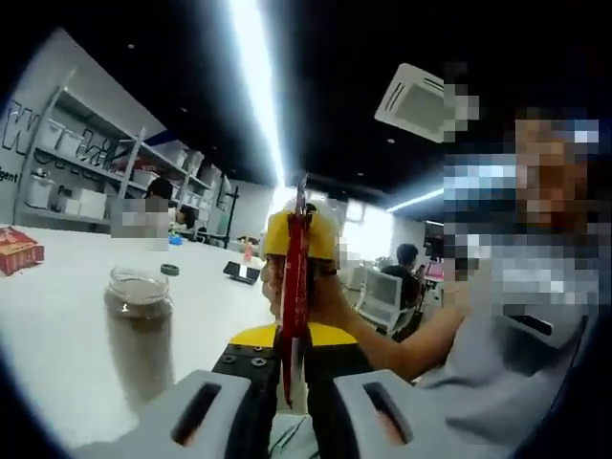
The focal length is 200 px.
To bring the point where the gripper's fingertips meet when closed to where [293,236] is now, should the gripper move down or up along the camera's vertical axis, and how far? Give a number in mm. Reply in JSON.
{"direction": "up", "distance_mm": 47}

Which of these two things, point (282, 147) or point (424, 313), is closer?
point (424, 313)

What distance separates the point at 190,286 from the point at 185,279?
0.076 m

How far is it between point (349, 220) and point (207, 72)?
454.5cm

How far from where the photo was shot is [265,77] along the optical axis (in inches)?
67.02

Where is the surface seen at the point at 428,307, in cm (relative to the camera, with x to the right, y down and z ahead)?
(159.3, 93.8, 199.9)

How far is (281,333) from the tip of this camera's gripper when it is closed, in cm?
2.8

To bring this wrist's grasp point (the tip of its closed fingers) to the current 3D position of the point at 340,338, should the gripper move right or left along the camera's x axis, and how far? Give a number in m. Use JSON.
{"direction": "right", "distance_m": 0.022}

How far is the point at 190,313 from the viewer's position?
1.359 feet

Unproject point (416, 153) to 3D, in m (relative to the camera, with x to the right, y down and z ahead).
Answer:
(1.822, -1.220, 2.612)

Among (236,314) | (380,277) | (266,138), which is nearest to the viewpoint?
(236,314)

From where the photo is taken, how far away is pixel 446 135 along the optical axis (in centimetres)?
169.8

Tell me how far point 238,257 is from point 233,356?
5.257 ft

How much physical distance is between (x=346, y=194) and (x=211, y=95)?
13.352ft

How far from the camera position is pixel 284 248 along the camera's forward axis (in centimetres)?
13.6

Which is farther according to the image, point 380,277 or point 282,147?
point 282,147

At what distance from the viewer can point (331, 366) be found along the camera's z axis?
0.211 feet

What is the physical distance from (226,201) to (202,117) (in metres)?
1.717

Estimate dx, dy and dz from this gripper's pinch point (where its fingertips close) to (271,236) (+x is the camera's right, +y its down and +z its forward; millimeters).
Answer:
(-18, -47, 17)

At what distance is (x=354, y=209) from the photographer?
5.191 metres

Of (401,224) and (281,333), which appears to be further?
(401,224)

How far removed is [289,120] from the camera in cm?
263.1

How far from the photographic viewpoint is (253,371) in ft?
0.204

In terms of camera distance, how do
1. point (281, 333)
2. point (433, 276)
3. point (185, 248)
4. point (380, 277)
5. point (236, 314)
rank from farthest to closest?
point (433, 276)
point (380, 277)
point (185, 248)
point (236, 314)
point (281, 333)

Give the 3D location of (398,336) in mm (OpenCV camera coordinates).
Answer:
(1316, 1400, 2211)

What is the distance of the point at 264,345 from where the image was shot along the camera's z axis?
0.082m

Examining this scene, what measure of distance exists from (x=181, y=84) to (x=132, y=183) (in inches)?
58.13
